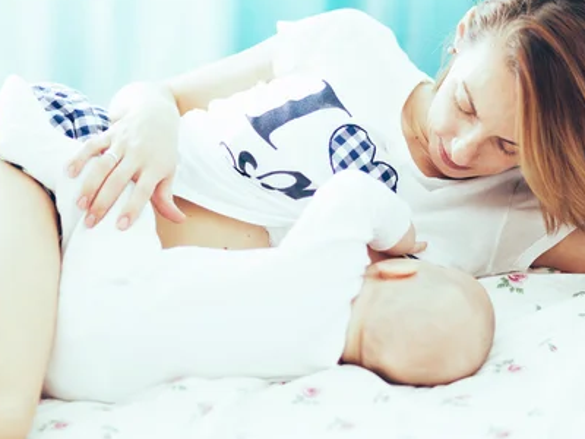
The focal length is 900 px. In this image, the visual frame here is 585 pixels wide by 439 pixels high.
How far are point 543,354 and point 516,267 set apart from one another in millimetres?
325

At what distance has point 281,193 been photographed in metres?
1.21

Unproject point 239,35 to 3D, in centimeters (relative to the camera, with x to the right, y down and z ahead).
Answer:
(-13, -46, 227)

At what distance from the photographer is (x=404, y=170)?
1321 millimetres

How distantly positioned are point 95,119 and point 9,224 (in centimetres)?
30

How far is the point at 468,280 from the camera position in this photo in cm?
105

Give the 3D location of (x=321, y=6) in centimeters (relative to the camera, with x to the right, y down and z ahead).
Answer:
(7, -55, 233)

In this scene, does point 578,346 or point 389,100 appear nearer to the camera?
point 578,346

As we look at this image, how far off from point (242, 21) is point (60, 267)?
1.42 metres

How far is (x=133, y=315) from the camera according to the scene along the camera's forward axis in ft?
3.06

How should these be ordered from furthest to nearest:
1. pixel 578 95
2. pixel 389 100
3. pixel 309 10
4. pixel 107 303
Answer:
1. pixel 309 10
2. pixel 389 100
3. pixel 578 95
4. pixel 107 303

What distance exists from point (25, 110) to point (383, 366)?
0.50m

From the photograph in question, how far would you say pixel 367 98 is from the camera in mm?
1364

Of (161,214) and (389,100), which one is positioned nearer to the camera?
(161,214)

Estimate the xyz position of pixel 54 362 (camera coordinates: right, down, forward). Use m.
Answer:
(-0.24, 0.15, 0.94)

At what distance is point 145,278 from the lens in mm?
961

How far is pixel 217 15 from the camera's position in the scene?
2231 millimetres

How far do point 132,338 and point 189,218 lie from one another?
0.26 metres

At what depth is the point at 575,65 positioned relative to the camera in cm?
115

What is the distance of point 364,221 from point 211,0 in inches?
52.2

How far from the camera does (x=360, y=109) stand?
4.41ft

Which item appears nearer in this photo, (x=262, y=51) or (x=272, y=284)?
(x=272, y=284)

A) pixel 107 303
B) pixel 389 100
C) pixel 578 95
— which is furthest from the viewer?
pixel 389 100
